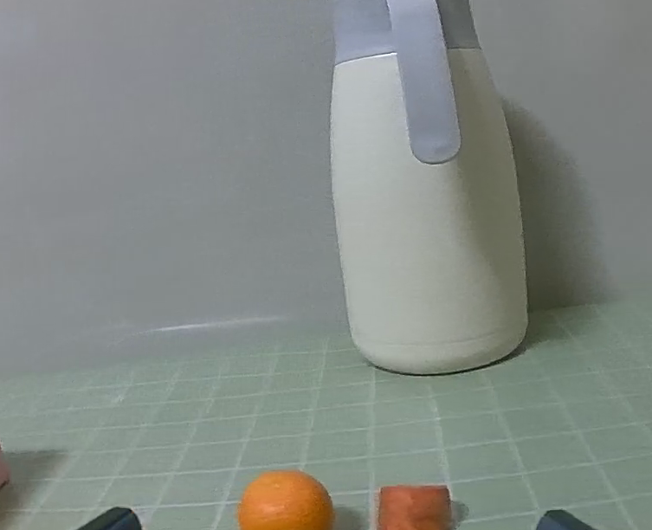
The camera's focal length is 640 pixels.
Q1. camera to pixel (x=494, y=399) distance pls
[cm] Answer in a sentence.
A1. Looking through the camera, pixel (x=494, y=399) is about 37 centimeters away.

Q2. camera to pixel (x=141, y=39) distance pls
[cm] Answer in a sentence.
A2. Looking through the camera, pixel (x=141, y=39) is about 53 centimeters away.

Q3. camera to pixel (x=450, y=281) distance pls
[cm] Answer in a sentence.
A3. Looking through the camera, pixel (x=450, y=281) is about 40 centimeters away.

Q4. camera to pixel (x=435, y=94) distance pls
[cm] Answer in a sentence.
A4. Looking through the camera, pixel (x=435, y=94) is about 34 centimeters away.

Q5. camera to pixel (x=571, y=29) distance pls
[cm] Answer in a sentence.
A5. Looking through the camera, pixel (x=571, y=29) is about 49 centimeters away.

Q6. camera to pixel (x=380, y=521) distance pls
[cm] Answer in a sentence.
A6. Looking through the camera, pixel (x=380, y=521) is about 25 centimeters away.

